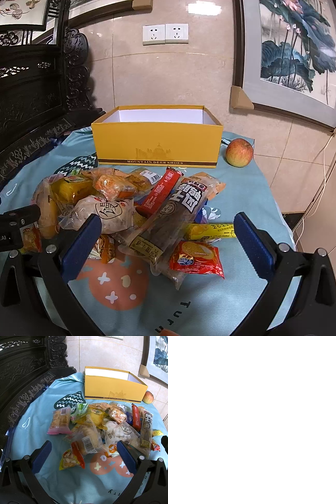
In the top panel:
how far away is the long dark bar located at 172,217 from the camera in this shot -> 20.4 cm
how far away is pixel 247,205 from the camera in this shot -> 29.6 cm
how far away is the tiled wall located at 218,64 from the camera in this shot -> 48.6 cm
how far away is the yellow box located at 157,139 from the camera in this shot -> 37.5 cm
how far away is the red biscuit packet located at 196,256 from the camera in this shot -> 17.4 cm
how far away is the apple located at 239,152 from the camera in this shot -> 38.8 cm
